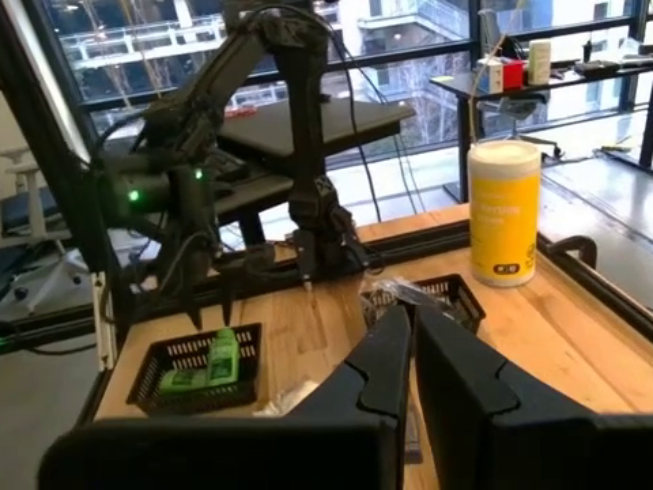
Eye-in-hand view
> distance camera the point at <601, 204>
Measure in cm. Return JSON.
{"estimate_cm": 262.4}
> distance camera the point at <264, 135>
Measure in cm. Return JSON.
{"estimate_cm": 125.3}
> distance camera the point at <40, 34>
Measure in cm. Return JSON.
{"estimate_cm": 324.8}
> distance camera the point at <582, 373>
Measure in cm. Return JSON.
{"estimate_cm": 50.6}
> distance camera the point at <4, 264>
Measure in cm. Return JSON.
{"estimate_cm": 295.5}
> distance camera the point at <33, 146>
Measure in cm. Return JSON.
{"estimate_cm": 65.4}
